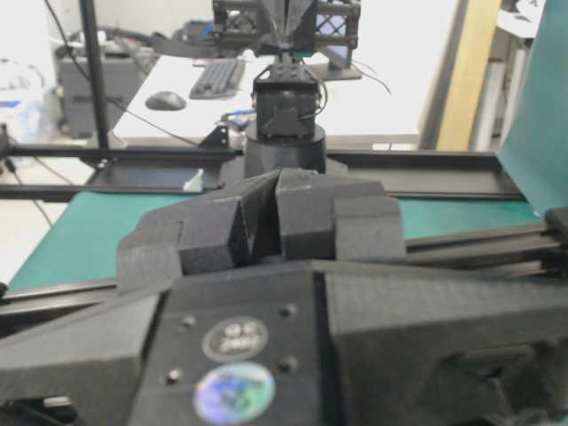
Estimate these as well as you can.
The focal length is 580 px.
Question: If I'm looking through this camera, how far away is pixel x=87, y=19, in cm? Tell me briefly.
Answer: Measured from the camera, pixel x=87, y=19 is 75.1 centimetres away.

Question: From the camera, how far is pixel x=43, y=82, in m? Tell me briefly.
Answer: The distance between the lens and pixel x=43, y=82 is 1.936 metres.

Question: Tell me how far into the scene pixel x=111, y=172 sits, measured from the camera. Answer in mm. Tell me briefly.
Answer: The distance between the lens and pixel x=111, y=172 is 776 millimetres.

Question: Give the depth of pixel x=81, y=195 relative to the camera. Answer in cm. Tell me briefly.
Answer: The range from the camera to pixel x=81, y=195 is 71.3 centimetres.

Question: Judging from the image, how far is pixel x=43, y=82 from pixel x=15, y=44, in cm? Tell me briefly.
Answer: As the crow flies, pixel x=43, y=82 to pixel x=15, y=44 is 14.4 centimetres.

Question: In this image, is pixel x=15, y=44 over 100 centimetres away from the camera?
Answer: Yes.

